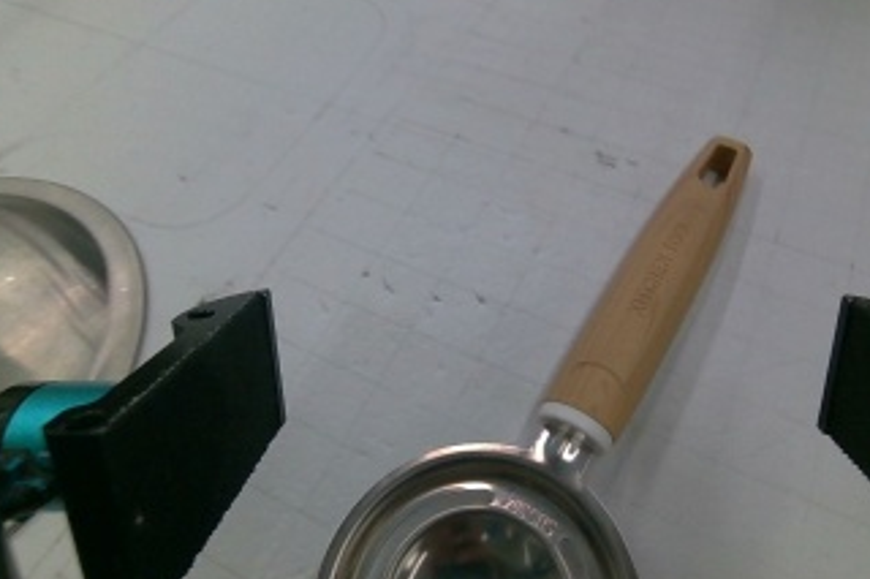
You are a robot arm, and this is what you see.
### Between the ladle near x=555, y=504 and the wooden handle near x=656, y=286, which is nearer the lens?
The ladle is closer.

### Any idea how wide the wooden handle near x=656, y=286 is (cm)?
Around 2.2 cm, I'd say.

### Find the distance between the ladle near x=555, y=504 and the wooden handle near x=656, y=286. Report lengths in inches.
Best guess: 2.6 in.

